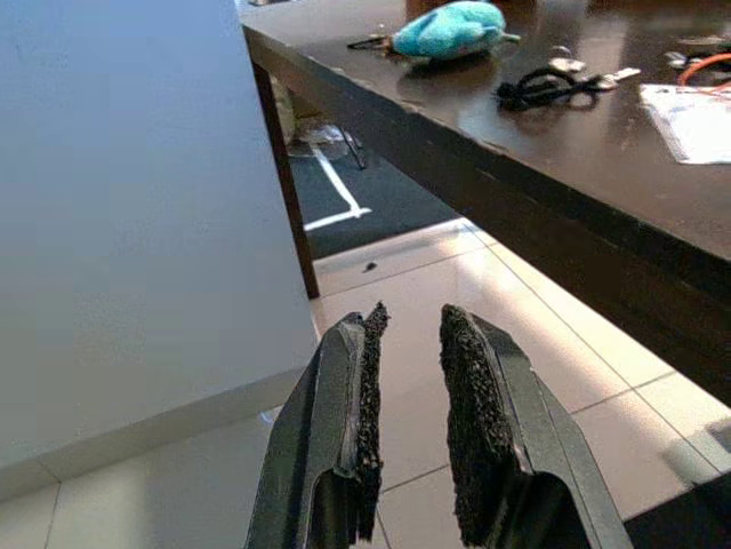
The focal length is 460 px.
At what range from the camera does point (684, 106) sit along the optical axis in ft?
0.986

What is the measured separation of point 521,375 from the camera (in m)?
0.083

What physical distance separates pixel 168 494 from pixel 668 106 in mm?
985

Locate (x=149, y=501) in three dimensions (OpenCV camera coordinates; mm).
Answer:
(-414, 450, 882)

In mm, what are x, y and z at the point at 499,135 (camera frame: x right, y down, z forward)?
(87, -84, 298)

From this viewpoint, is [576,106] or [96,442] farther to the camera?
[96,442]

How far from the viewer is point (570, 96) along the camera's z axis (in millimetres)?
337

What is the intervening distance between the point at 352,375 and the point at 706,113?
1.050 ft

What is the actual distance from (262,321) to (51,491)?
564mm

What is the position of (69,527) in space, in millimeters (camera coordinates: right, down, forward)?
(-554, 490, 865)

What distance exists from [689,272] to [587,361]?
89.5 cm

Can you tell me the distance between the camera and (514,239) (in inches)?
11.91

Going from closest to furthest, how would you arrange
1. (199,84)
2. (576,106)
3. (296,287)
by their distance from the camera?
(576,106) < (199,84) < (296,287)

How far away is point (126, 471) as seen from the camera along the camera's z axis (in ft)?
3.072

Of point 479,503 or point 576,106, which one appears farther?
point 576,106

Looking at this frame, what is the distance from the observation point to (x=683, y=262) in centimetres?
19.6

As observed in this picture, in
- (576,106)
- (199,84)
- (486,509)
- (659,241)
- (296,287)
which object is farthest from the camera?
(296,287)

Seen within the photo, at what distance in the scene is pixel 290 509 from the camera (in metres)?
0.063

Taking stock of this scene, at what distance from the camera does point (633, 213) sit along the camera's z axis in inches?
8.41

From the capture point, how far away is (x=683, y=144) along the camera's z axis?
0.263 m

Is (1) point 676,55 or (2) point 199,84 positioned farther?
(2) point 199,84

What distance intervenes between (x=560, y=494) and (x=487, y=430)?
0.043 ft

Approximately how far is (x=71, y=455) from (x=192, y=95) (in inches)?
27.55
